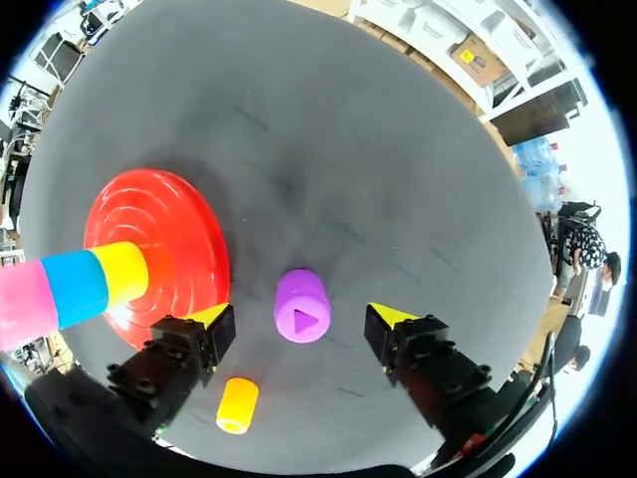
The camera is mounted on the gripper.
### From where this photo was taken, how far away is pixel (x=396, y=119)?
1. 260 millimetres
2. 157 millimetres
2.

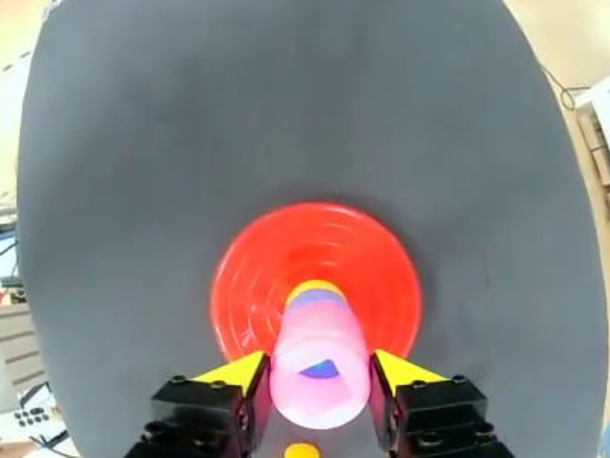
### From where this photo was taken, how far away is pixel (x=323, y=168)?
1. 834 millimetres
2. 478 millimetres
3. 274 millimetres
3.

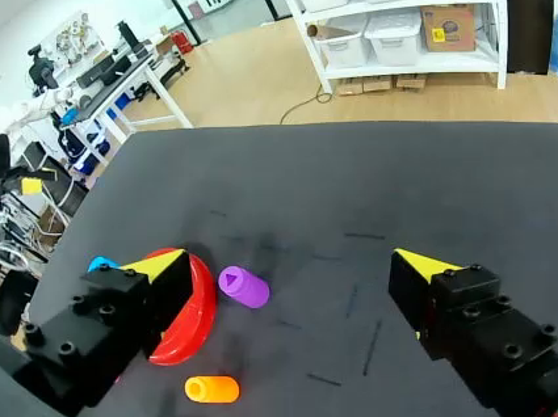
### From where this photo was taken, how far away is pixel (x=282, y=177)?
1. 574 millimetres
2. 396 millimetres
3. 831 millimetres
2.

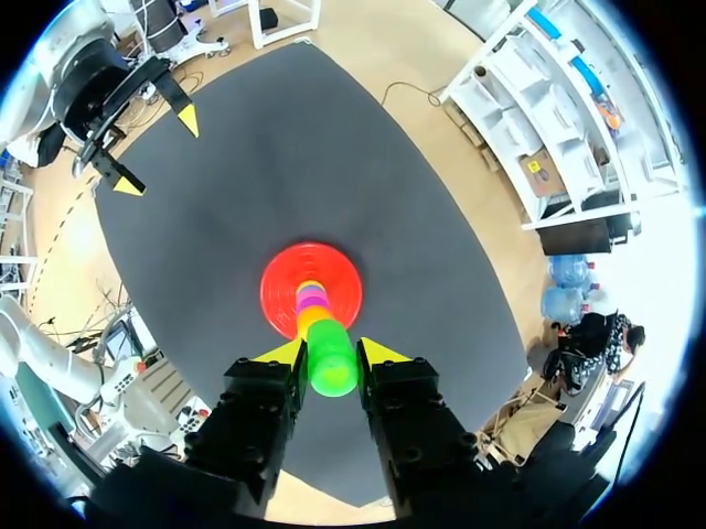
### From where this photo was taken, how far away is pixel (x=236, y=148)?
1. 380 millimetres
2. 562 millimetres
1.

